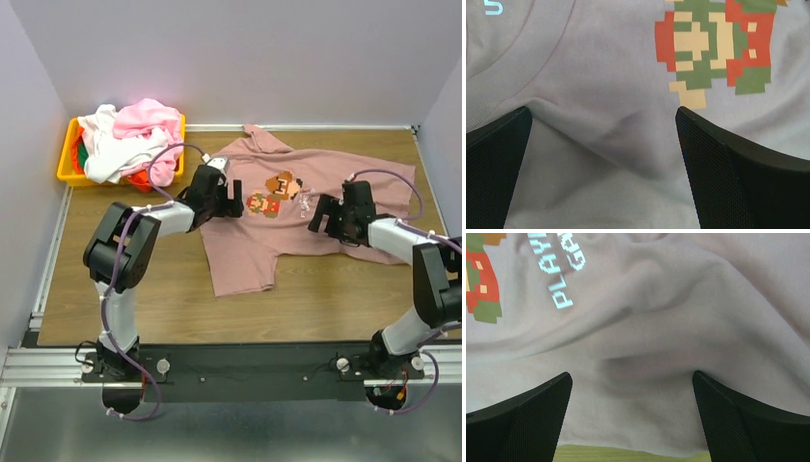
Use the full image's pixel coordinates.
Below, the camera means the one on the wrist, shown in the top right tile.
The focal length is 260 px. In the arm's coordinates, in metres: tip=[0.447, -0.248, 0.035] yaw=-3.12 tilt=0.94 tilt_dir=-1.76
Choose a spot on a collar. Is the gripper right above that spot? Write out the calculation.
Collar: pixel (552, 17)
Going straight down, the gripper lands at: (596, 111)
Error right in the picture ≈ -0.027 m
Error up in the picture ≈ 0.057 m
Picture right, in the arm's axes = (cos(yaw), sin(yaw)) = (cos(-3.12), sin(-3.12)) = (-1.000, -0.022)
Picture up, in the arm's axes = (-sin(yaw), cos(yaw)) = (0.022, -1.000)
Move = error right · picture right + error up · picture up = -0.027 · (-1.000, -0.022) + 0.057 · (0.022, -1.000) = (0.028, -0.056) m
New position = tip + move = (0.447, -0.248) + (0.028, -0.056) = (0.475, -0.304) m
Distance to move = √(0.028² + (-0.056)²) = 0.063 m
Lined up (within 0.02 m)? 0.063 ≥ 0.02, so no
